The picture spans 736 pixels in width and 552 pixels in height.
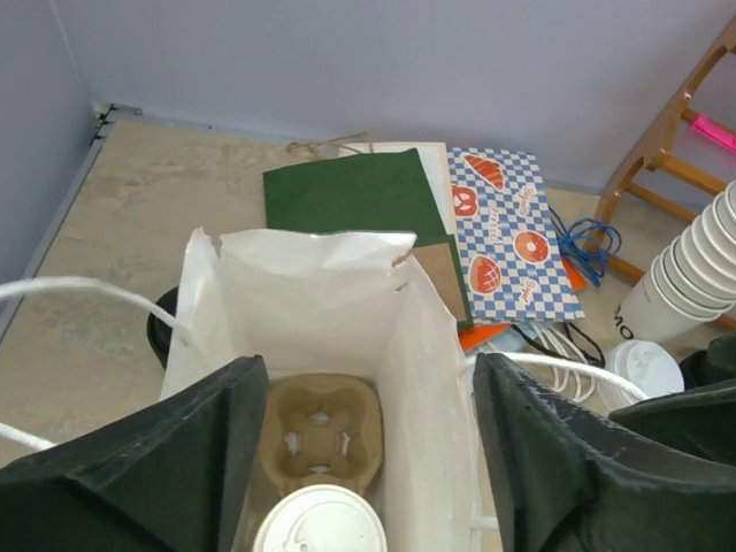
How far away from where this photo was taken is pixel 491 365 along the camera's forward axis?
0.434 ft

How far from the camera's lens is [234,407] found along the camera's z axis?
116mm

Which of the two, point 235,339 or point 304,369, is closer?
point 235,339

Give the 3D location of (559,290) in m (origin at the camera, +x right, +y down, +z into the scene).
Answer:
(0.227, 0.017, 0.570)

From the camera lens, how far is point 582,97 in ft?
2.112

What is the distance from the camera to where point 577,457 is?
0.072 meters

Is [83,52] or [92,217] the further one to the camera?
[83,52]

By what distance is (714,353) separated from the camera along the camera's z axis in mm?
254

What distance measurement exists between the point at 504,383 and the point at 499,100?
2.030ft

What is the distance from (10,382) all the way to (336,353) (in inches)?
12.36

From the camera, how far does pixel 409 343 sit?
1.145ft

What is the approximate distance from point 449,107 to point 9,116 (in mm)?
508

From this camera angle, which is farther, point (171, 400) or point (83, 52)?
point (83, 52)

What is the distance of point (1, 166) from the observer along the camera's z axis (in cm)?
52.8

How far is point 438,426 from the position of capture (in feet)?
0.966

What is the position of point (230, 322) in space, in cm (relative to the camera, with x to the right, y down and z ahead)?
(-9.8, 3.3, 36.0)

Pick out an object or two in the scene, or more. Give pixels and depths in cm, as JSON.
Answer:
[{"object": "cardboard cup carrier", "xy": [321, 428], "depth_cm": 45.4}, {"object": "white-lidded takeout cup", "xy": [321, 523], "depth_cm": 32.5}]

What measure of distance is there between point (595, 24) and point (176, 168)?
1.784 ft
